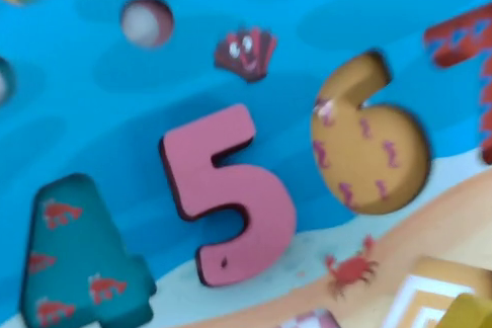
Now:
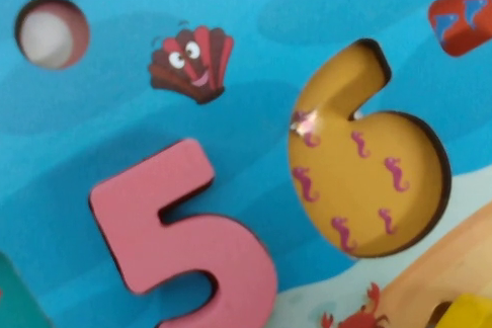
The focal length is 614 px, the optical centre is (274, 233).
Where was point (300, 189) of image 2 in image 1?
[317, 158]
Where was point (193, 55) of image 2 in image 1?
[247, 47]
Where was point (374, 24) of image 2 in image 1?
[382, 39]
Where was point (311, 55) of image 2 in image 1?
[334, 56]
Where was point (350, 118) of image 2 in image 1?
[359, 108]
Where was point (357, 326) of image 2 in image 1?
[353, 267]
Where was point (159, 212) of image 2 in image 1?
[212, 157]
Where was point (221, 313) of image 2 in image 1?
[251, 239]
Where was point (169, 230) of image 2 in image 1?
[219, 171]
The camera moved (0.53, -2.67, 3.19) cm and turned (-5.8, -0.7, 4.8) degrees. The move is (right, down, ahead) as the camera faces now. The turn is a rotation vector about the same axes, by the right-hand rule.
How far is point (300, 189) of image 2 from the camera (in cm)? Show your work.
Same point in image 1: (317, 158)
Lens distortion: small
Corrected for the turn = (317, 158) rotated by (5.8, 0.7, -4.8) degrees = (316, 90)
Parallax in y = 90 - 189 = -99 px
Pixels from centre = 90 - 233 = -143 px
Depth = (focal length * move down - pixels from centre * move ahead) / parallax = (614 * (-2.67) - (-143) * 3.19) / (-99) = (-1639.38 - (-456.17)) / (-99) = -1183.21 / (-99) = 12.0 cm
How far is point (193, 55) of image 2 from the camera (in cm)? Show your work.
Same point in image 1: (247, 47)
Lens distortion: small
Corrected for the turn = (247, 47) rotated by (5.8, 0.7, -4.8) degrees = (235, -20)
Parallax in y = -20 - 55 = -75 px
Pixels from centre = -20 - 233 = -253 px
Depth = (focal length * move down - pixels from centre * move ahead) / parallax = (614 * (-2.67) - (-253) * 3.19) / (-75) = (-1639.38 - (-807.07)) / (-75) = -832.31 / (-75) = 11.1 cm
